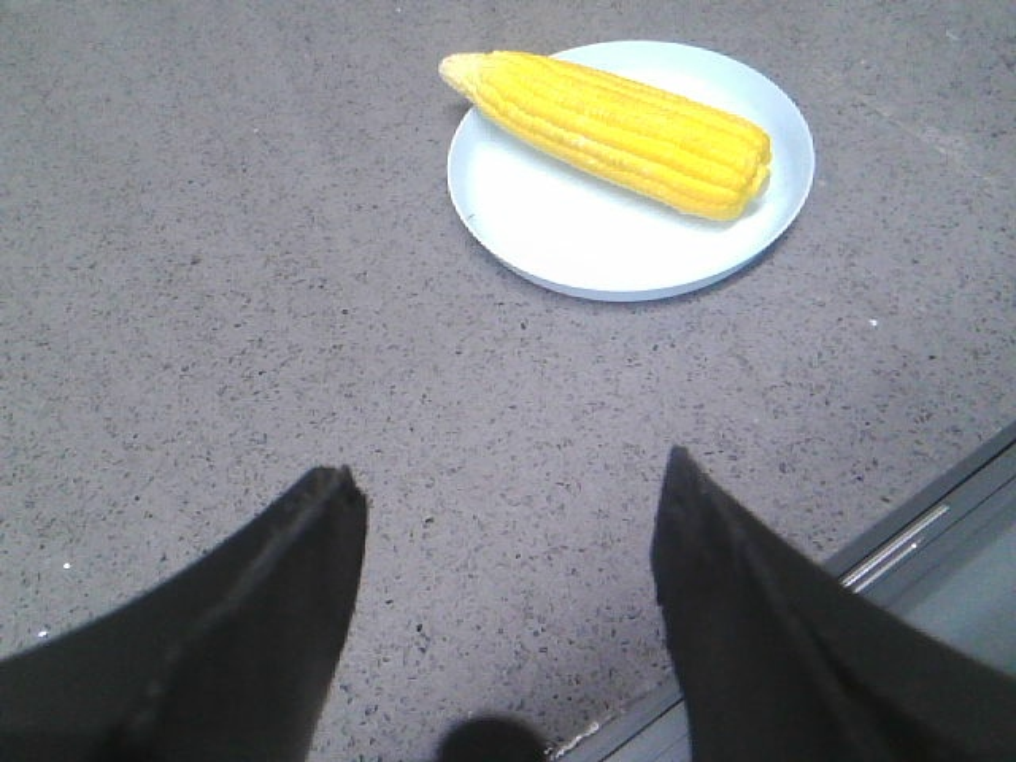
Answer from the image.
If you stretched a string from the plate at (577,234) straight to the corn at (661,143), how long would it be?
5.9 cm
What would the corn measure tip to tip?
18.2 cm
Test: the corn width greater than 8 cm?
No
